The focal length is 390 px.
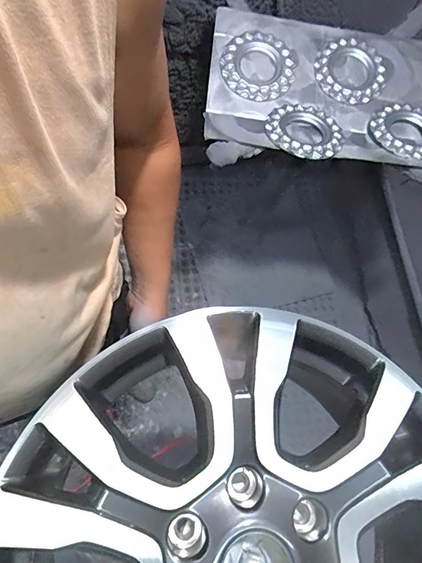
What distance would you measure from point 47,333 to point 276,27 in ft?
2.908

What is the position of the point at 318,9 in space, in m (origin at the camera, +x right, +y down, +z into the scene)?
(0.316, -0.798, 1.138)

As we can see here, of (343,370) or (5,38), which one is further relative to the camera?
(343,370)

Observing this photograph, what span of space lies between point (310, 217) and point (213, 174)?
1.451 ft

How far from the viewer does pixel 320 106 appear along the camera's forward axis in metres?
0.880

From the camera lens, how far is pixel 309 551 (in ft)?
1.242

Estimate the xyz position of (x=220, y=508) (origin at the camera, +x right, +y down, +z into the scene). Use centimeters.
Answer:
(0.9, 21.9, 37.5)

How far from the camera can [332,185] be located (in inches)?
58.48

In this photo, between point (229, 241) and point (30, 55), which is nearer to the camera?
point (30, 55)

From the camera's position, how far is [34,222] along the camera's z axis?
250mm

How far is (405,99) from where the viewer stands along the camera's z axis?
0.890 meters

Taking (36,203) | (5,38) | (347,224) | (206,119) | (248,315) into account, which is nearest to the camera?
(5,38)

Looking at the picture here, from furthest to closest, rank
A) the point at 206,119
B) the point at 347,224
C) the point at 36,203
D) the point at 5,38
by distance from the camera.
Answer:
the point at 347,224 > the point at 206,119 > the point at 36,203 > the point at 5,38

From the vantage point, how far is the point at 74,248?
30.6 cm

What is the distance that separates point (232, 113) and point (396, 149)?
0.354 meters

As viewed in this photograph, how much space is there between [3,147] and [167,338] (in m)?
0.244

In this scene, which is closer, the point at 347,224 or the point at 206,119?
the point at 206,119

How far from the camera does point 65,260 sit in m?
0.313

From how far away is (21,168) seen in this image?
22.2 cm

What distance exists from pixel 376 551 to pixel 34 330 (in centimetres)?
44.5

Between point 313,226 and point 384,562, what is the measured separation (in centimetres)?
132.0

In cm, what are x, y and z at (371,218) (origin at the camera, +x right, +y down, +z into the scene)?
(56.3, -22.0, 136.1)

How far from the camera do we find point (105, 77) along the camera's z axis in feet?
0.775
